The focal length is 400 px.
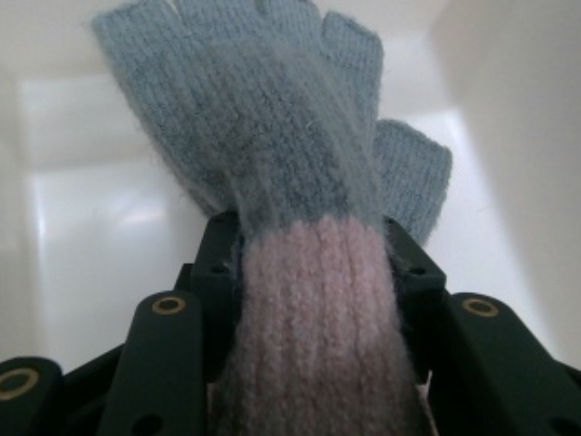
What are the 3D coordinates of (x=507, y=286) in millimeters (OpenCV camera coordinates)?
(101, 32, 190)

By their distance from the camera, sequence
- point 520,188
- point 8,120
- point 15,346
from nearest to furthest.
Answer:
point 15,346 → point 8,120 → point 520,188

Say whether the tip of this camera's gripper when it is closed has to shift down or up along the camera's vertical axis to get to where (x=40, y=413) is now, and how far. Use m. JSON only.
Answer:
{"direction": "down", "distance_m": 0.017}

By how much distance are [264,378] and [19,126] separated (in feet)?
0.576

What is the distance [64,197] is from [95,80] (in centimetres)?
6.1

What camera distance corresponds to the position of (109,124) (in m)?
0.182

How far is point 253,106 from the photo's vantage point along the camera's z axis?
0.091 meters

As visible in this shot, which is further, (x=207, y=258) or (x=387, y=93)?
(x=387, y=93)

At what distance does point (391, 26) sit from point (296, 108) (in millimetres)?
149

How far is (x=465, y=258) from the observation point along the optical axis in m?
0.191

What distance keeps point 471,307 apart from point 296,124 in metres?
0.051

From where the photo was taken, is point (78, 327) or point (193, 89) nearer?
point (193, 89)

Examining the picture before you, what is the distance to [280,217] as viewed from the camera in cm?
8.1

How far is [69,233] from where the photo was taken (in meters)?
0.165

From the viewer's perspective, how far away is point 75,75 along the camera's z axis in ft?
0.599

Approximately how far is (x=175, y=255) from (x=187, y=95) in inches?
3.63

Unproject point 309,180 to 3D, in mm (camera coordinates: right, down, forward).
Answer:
(4, -8, 84)

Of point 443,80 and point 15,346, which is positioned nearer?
point 15,346

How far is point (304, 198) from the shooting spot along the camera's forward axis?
0.083 meters

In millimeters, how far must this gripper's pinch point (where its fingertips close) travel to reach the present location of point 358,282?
43

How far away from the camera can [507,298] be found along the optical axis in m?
0.188

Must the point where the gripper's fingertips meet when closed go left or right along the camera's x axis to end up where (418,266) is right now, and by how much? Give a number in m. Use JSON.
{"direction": "right", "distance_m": 0.023}

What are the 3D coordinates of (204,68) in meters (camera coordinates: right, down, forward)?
(-0.021, -0.037, 0.096)

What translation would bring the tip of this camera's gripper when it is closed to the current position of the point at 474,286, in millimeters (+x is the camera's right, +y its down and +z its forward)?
(83, 24, 74)

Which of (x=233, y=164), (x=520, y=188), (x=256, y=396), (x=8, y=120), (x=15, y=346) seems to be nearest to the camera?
(x=256, y=396)

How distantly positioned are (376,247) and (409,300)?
0.012 m

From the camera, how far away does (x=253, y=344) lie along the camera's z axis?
0.226 feet
